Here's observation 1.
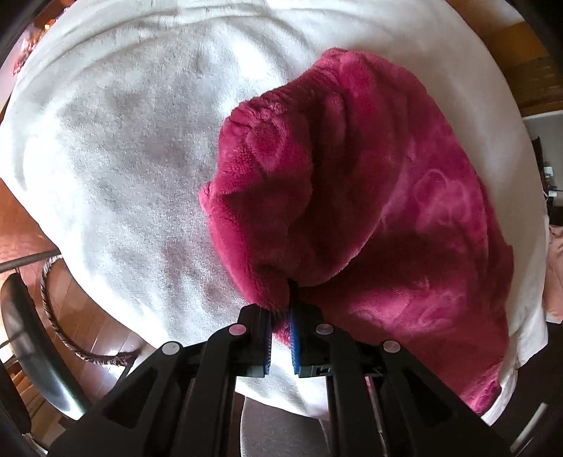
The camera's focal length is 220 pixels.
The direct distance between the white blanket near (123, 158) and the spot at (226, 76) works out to 5 inches.
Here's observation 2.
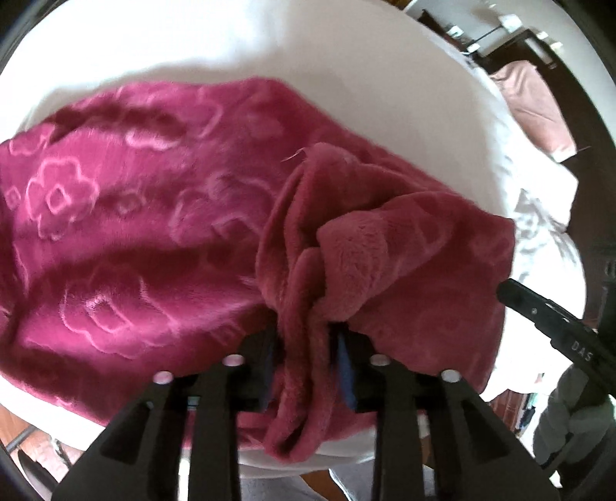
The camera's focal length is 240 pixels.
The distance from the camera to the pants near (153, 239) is 6 inches.
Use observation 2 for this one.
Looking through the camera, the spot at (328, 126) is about 8 inches away.
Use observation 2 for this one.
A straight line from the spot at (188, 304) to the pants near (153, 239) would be 2 inches long.
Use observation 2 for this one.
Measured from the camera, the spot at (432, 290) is 7 inches away.
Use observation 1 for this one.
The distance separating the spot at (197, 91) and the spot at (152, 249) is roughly 6 inches.
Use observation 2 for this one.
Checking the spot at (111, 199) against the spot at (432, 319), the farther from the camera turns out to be the spot at (432, 319).
